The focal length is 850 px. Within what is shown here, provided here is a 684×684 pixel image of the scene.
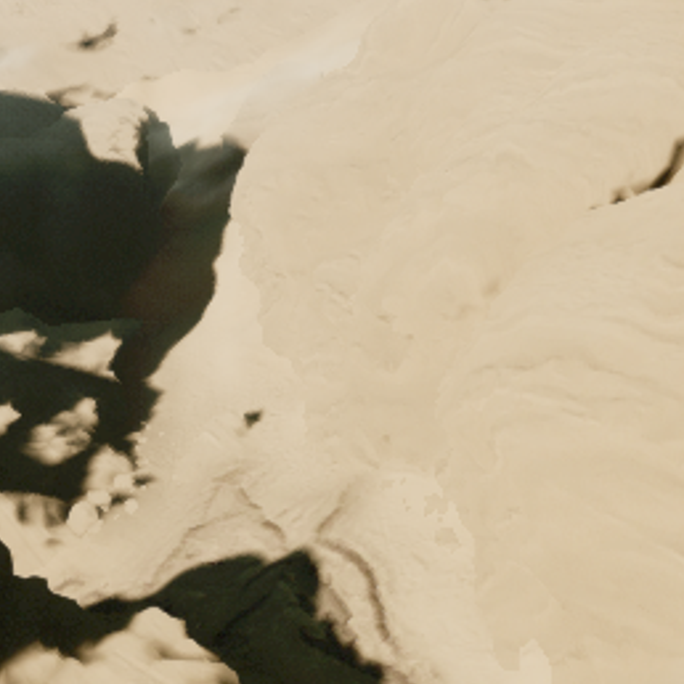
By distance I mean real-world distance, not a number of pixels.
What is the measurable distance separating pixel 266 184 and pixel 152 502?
17959 millimetres

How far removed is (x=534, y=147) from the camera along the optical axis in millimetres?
28945

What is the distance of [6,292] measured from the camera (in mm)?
56618

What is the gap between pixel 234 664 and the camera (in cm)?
3004

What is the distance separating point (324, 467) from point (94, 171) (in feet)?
112

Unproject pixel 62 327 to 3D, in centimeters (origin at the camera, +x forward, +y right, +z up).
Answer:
(5347, -1829, 97)

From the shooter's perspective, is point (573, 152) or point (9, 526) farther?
point (9, 526)

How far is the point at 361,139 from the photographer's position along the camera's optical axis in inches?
1690

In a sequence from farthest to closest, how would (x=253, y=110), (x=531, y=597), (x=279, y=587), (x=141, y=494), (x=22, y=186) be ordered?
(x=253, y=110) > (x=22, y=186) > (x=141, y=494) > (x=279, y=587) > (x=531, y=597)

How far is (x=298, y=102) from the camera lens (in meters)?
49.6

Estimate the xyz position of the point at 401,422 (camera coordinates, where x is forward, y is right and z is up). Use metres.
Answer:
(36.66, 2.37, -3.44)

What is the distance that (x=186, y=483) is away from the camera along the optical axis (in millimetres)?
41894

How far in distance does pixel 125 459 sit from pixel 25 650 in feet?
65.1

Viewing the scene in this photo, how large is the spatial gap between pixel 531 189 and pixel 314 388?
17.5m

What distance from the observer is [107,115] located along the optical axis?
63936 mm

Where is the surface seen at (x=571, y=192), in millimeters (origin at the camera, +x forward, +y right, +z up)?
(28220, 7262, 4860)

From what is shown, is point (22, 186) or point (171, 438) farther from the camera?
point (22, 186)

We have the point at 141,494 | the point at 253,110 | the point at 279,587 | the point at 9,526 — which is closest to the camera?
the point at 279,587

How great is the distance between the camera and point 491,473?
1082 inches

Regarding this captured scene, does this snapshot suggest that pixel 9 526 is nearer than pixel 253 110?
Yes

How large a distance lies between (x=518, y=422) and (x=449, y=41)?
2285 cm

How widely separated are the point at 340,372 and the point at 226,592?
40.2 feet

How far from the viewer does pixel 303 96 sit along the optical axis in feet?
162
